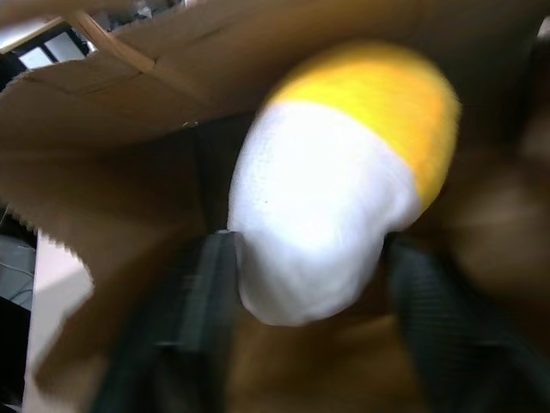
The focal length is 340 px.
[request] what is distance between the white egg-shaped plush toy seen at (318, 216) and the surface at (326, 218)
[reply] 2 mm
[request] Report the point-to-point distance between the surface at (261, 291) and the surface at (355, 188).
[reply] 35 mm
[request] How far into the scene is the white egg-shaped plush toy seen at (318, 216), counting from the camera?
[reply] 79 mm
